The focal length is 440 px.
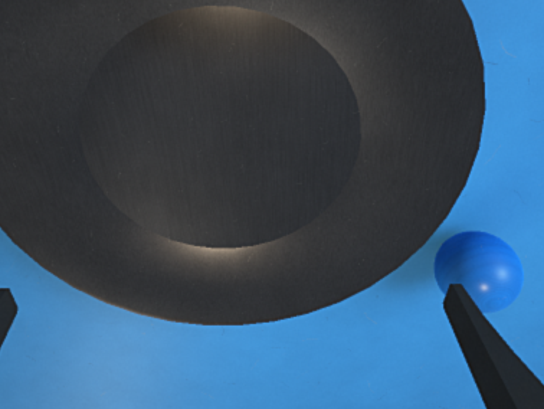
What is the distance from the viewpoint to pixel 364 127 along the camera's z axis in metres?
0.192

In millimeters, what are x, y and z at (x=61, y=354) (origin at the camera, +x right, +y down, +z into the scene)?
(-136, 96, 290)

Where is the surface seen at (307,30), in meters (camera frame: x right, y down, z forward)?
(0.013, -0.066, 0.164)

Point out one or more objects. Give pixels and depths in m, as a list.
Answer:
- plate (215, 88): 0.176 m
- ball (479, 270): 0.212 m

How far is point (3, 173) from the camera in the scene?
0.603 ft

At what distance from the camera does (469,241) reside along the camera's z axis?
22.1 centimetres

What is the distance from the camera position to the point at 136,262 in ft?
0.746

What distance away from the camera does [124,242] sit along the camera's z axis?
0.221m

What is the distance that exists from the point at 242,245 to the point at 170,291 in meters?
0.046

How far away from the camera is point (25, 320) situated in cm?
26.7

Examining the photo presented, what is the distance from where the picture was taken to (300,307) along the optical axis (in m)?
0.247

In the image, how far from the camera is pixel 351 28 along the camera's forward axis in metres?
0.160
